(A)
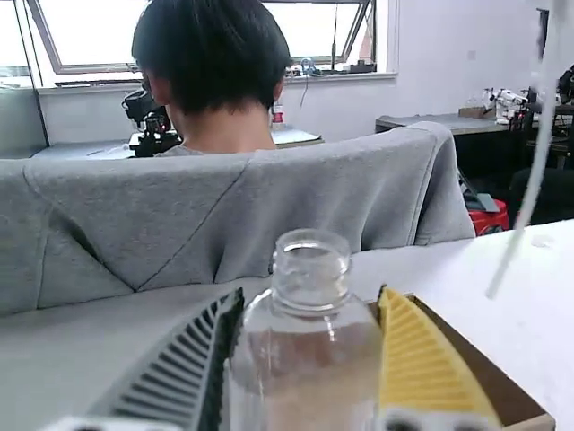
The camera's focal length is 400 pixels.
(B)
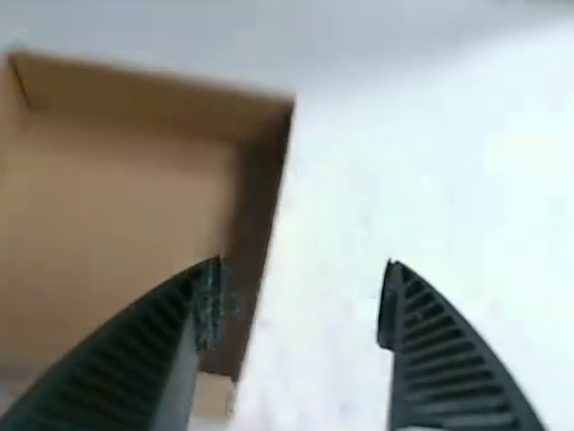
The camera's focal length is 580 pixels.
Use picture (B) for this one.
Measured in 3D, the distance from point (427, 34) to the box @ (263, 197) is 17 cm.
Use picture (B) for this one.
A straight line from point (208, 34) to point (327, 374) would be 23 cm long.
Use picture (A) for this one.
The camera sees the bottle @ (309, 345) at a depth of 11 cm.
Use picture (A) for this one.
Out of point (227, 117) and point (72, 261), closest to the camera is point (72, 261).
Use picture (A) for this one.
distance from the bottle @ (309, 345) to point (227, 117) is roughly 43 cm
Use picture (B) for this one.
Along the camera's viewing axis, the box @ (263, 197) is 31 cm out.
